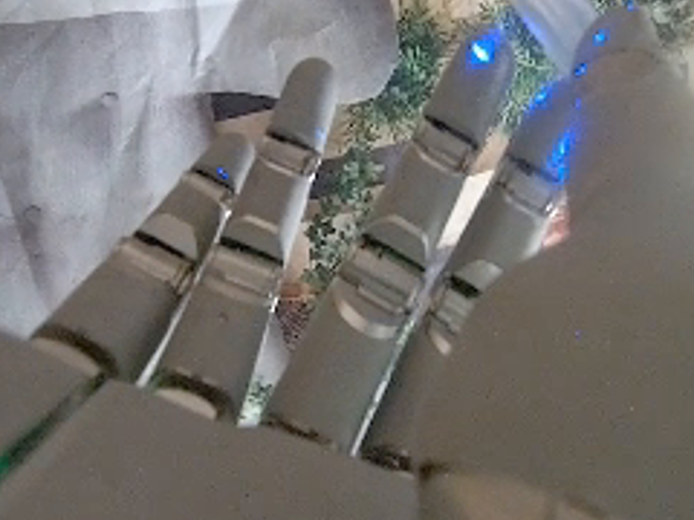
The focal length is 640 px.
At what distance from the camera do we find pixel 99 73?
0.501m

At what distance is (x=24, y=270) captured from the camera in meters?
0.515

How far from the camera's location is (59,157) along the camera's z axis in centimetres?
50.5

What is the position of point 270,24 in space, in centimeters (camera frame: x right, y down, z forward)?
(-6.6, -18.5, 54.9)

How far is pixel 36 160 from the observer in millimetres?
499

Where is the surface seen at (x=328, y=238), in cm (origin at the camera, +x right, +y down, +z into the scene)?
(-1.7, -1.8, 58.5)

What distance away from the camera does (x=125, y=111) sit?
52.0cm

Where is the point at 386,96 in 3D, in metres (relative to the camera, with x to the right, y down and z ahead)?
(0.033, -0.130, 0.558)

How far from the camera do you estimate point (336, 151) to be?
1.856ft

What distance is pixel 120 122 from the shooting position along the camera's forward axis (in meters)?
0.519

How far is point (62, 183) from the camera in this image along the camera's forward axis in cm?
51.1

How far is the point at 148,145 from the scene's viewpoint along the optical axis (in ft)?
1.758
